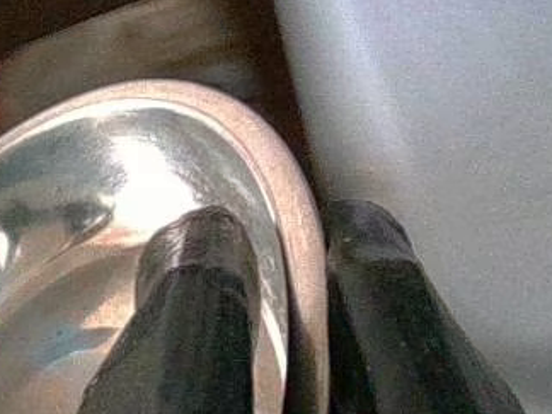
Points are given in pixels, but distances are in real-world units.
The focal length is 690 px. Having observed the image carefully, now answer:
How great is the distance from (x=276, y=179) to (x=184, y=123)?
0.122ft

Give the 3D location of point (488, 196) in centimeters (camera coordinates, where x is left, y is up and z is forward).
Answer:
(-4.2, 0.2, 14.2)

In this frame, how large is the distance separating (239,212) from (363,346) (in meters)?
0.054

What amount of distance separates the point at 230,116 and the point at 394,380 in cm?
6.6

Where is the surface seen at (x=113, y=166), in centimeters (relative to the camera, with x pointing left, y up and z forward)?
(3.8, 1.0, 15.8)

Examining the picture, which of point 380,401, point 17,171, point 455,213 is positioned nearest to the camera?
point 380,401

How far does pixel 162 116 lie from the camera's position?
0.453 ft

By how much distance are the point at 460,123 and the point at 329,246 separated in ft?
0.270

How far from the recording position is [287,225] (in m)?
0.093

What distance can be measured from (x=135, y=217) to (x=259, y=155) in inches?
2.48

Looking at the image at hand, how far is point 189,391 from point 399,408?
0.019 m

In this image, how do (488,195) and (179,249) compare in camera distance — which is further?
(488,195)

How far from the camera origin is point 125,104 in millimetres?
145

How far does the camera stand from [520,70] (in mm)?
167

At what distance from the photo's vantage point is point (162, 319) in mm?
70

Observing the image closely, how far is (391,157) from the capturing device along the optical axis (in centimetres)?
16.2

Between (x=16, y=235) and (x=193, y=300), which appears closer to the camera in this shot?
(x=193, y=300)

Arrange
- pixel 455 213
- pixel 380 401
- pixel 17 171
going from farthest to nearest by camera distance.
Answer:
pixel 17 171
pixel 455 213
pixel 380 401

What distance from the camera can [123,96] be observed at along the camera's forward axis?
0.144 meters

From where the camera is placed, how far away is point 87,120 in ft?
0.504

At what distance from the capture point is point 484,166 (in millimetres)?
148

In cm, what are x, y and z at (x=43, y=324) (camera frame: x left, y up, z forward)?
(5.8, -2.9, 16.9)

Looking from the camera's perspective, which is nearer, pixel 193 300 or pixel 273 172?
pixel 193 300
